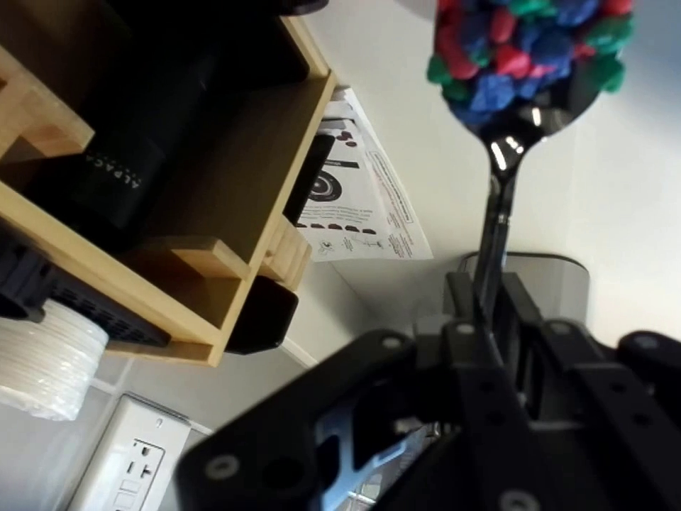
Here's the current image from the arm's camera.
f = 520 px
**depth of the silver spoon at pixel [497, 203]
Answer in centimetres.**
around 14.5 cm

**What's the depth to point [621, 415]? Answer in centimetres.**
around 8.6 cm

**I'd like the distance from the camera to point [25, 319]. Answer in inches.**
around 8.2 in

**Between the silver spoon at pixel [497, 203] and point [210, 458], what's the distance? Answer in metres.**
around 0.100 m

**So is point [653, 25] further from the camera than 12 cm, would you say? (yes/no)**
yes

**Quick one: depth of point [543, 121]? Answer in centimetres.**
around 13.2 cm

